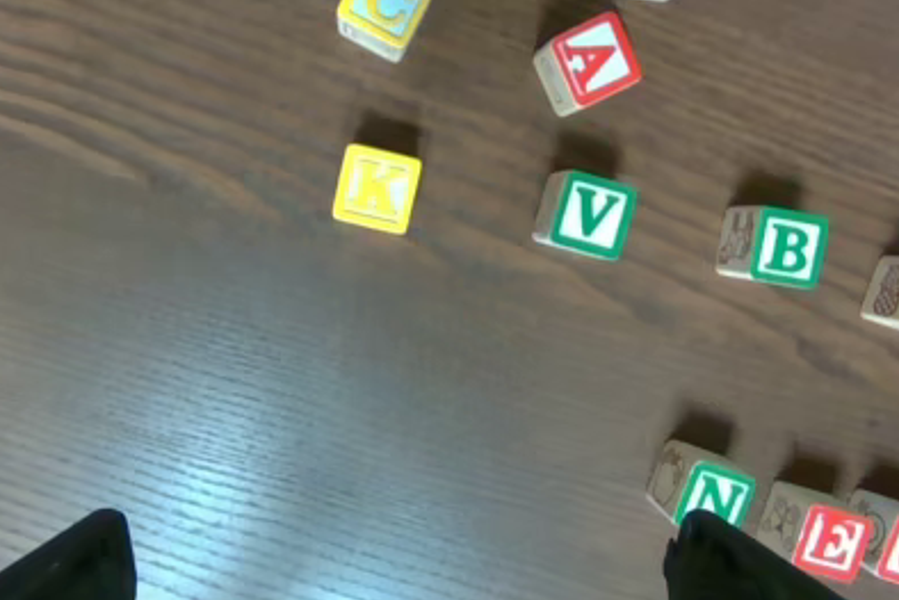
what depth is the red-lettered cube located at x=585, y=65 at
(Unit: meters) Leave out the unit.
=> 0.29
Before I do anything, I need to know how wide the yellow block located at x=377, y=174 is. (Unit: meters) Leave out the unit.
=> 0.03
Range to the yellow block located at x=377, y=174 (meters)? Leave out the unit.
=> 0.29
